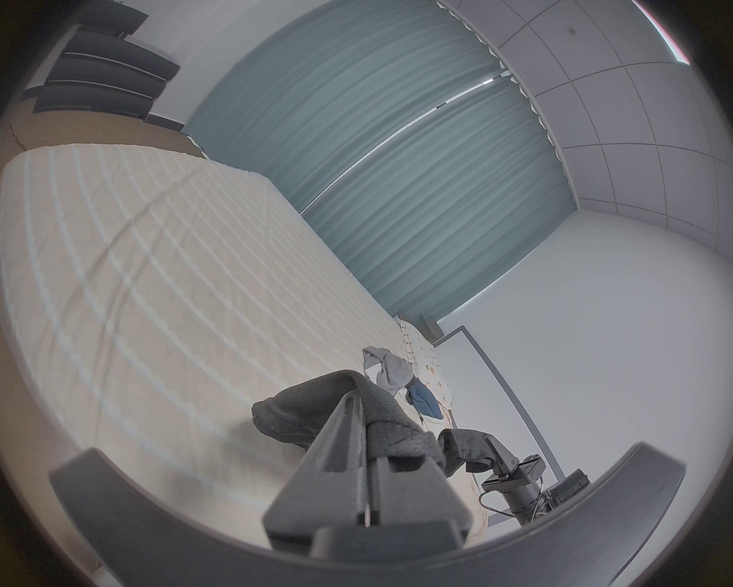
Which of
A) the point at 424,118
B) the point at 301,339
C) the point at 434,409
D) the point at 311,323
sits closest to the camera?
the point at 301,339

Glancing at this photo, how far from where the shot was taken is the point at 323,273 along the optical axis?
0.986 m

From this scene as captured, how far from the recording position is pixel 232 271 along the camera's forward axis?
0.449 meters

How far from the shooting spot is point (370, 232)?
1655 mm

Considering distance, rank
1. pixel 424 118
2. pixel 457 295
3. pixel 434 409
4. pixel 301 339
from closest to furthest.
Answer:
pixel 301 339 → pixel 434 409 → pixel 424 118 → pixel 457 295

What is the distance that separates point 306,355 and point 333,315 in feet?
0.970

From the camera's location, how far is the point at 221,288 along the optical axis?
0.389m

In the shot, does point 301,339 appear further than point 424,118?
No

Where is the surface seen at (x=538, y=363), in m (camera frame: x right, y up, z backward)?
(1.127, -0.459, -0.986)

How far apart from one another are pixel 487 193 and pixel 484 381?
1584mm

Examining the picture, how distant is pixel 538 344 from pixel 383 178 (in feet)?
5.628

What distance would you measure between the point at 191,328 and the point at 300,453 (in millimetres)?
301

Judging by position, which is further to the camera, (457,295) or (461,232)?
(457,295)

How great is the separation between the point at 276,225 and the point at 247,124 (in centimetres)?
135.1

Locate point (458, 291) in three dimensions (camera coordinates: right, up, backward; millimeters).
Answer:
(946, 18, -1901)

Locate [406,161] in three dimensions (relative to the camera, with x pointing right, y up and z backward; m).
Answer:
(0.335, 1.073, -1.415)

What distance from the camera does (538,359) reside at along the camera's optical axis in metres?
1.007

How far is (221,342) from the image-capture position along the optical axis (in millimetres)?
317

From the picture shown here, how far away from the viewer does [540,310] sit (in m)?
1.239

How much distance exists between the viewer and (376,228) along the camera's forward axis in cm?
164.3

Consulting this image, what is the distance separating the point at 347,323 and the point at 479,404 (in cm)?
104.4

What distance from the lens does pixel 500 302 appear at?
1616mm

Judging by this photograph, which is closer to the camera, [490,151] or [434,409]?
[434,409]
